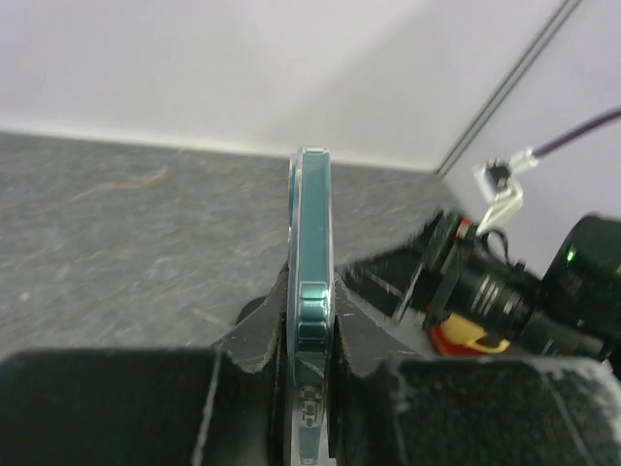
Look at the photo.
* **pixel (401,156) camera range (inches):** 41.7
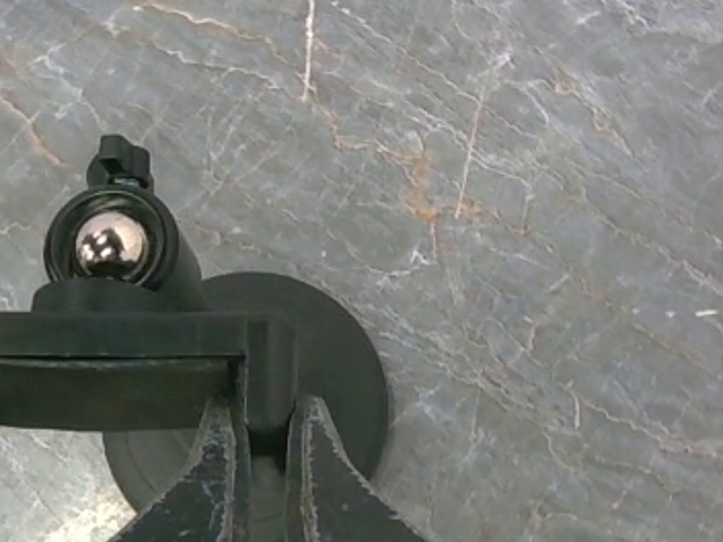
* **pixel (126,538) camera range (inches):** 3.2
